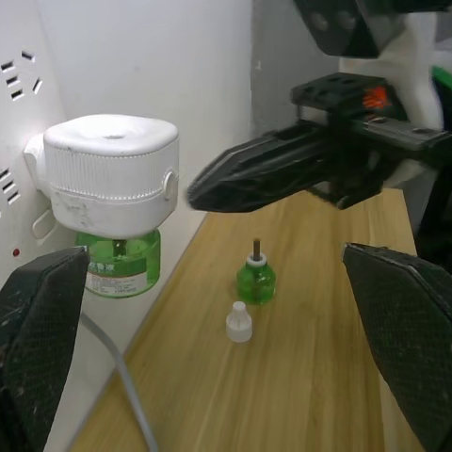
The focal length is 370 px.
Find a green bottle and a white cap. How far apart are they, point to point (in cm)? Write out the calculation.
Green bottle: at (255, 277), depth ≈ 38.4 cm
White cap: at (238, 324), depth ≈ 35.9 cm
Gap across the image ≈ 4.7 cm
Depth gap = 38.4 − 35.9 = 2.5 cm
Distance = √(gap across the image² + depth gap²) = √(4.7² + 2.5²) = 5.3 cm
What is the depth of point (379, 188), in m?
0.189
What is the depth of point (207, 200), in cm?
16.3
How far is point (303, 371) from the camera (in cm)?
34.3
